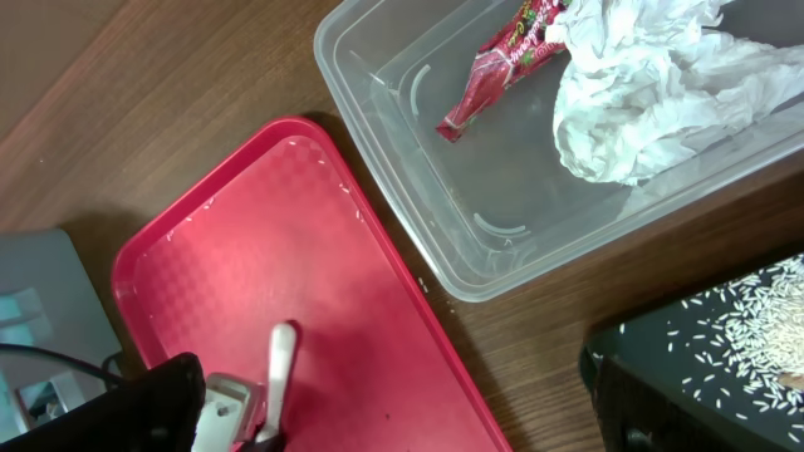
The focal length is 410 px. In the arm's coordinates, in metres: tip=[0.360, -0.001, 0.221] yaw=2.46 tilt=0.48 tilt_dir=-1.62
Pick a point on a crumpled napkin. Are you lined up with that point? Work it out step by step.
Crumpled napkin: pixel (641, 82)
Spot straight below the gripper: (474, 276)
Gap right in the image ≈ 0.096 m
Gap up in the image ≈ 0.119 m
Image right, in the arm's axes = (cos(yaw), sin(yaw)) = (cos(2.46), sin(2.46)) = (-0.777, 0.630)
Image up, in the arm's axes = (-sin(yaw), cos(yaw)) = (-0.630, -0.777)
Move = gap right × image right + gap up × image up = 0.096 × (-0.777, 0.630) + 0.119 × (-0.630, -0.777) = (-0.150, -0.032) m
Target = tip + move = (0.360, -0.001) + (-0.150, -0.032) = (0.210, -0.033) m
Length of the move = √((-0.150)² + (-0.032)²) = 0.153 m
Lined up (within 0.02 m)? 0.153 ≥ 0.02, so no
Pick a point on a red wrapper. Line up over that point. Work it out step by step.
Red wrapper: pixel (509, 57)
Spot straight below the gripper: (474, 276)
Gap right in the image ≈ 0.015 m
Gap up in the image ≈ 0.143 m
Image right, in the arm's axes = (cos(yaw), sin(yaw)) = (cos(2.46), sin(2.46)) = (-0.777, 0.630)
Image up, in the arm's axes = (-sin(yaw), cos(yaw)) = (-0.630, -0.777)
Move = gap right × image right + gap up × image up = 0.015 × (-0.777, 0.630) + 0.143 × (-0.630, -0.777) = (-0.102, -0.102) m
Target = tip + move = (0.360, -0.001) + (-0.102, -0.102) = (0.258, -0.103) m
Length of the move = √((-0.102)² + (-0.102)²) = 0.144 m
Lined up before the move (within 0.02 m)? 0.144 ≥ 0.02, so no
